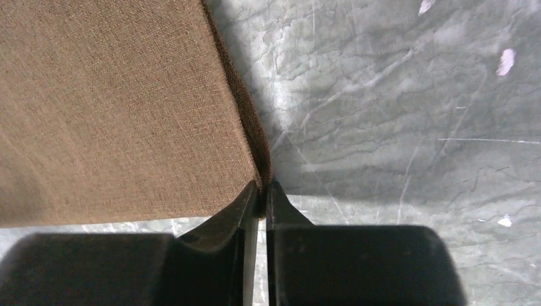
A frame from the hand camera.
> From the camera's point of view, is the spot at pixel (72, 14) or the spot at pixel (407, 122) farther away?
The spot at pixel (72, 14) is farther.
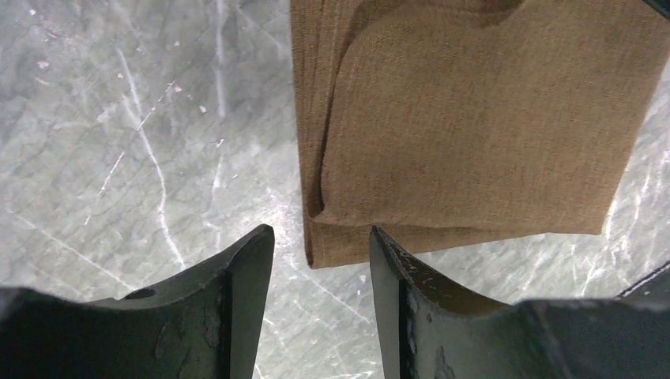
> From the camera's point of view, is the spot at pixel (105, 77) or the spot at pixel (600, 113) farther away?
The spot at pixel (600, 113) is farther.
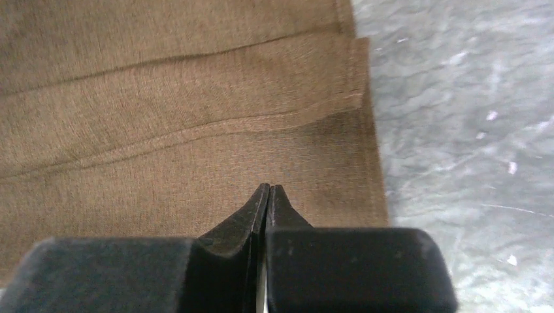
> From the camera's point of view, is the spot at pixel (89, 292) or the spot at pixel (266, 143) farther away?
The spot at pixel (266, 143) is farther.
